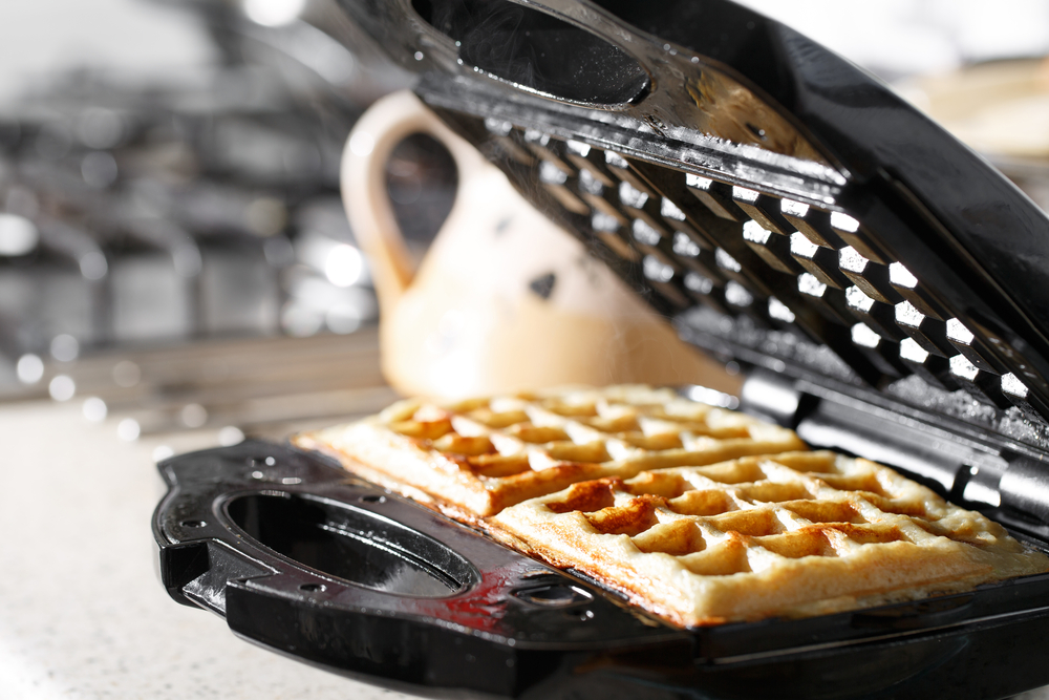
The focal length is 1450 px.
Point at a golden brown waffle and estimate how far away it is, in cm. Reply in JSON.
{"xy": [538, 445], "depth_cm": 38.5}
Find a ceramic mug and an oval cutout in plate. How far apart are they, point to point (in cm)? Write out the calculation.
Ceramic mug: pixel (496, 283), depth ≈ 47.9 cm
Oval cutout in plate: pixel (350, 544), depth ≈ 35.3 cm
Difference across the image ≈ 7.7 cm
Depth difference = 47.9 - 35.3 = 12.6 cm
Distance = √(difference across the image² + depth difference²) = √(7.7² + 12.6²) = 14.8 cm
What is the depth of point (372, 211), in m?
0.51
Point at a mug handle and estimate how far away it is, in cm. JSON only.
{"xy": [373, 185], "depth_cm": 50.9}
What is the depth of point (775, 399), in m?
0.41
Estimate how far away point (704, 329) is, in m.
0.44
